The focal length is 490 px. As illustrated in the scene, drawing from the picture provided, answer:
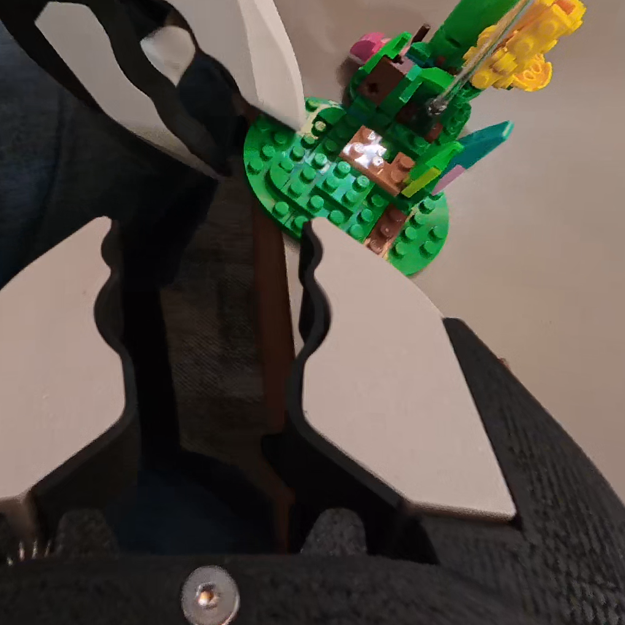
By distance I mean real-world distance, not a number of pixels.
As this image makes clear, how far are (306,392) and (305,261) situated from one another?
0.154 ft

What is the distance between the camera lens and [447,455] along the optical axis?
0.076 m

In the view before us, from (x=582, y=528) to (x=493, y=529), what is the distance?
0.010 metres

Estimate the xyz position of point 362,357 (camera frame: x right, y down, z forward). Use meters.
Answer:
(0.007, 0.007, 0.089)

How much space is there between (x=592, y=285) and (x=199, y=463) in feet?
0.860

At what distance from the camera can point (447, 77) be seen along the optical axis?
16.6 centimetres

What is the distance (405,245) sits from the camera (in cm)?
17.6

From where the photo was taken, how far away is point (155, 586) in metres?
0.052

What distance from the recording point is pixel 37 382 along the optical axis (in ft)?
0.241

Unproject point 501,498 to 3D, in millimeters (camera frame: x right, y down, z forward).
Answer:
(22, 23, 72)

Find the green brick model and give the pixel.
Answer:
[346,175]

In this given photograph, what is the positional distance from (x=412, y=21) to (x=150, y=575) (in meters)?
0.247

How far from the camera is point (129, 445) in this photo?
0.073 m

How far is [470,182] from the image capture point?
20.5cm

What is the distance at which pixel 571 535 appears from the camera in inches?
2.74

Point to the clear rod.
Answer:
(506, 27)
